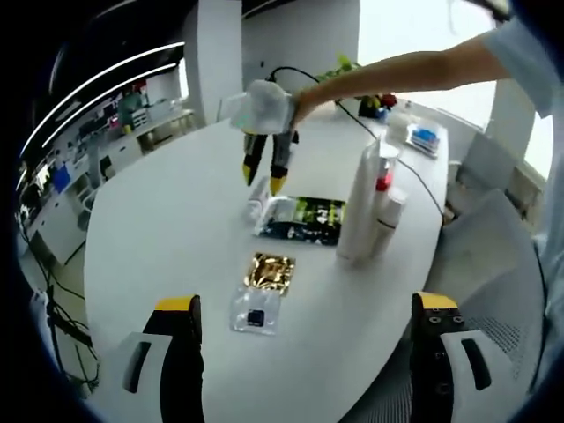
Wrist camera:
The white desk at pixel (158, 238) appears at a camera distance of 0.300m.
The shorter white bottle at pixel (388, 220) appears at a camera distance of 0.214m.
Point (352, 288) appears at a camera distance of 0.241m.
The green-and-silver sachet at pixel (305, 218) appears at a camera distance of 0.337m.
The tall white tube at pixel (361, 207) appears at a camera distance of 0.179m.
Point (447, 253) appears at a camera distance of 0.259m.
